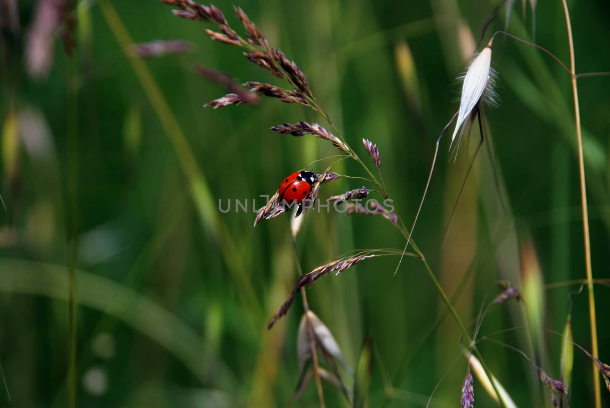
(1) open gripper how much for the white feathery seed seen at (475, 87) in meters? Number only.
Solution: 0.004
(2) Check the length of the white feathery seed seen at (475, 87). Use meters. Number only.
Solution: 0.016
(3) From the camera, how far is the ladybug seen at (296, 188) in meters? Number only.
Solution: 0.082
